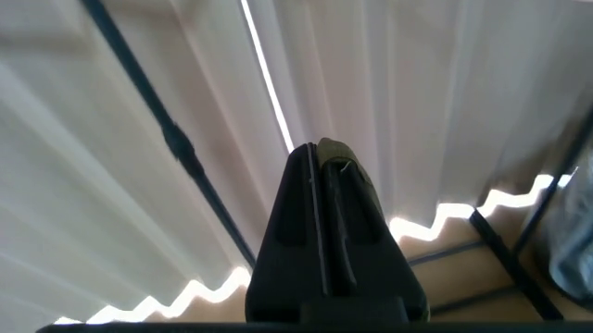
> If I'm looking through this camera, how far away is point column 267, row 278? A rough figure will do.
Approximately 7 cm.
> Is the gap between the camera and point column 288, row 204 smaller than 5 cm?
No.
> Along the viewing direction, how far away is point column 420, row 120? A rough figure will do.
Approximately 75 cm.
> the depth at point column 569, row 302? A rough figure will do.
Approximately 85 cm.
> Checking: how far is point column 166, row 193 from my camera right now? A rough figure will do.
Approximately 76 cm.
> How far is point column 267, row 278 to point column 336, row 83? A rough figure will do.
Approximately 61 cm.
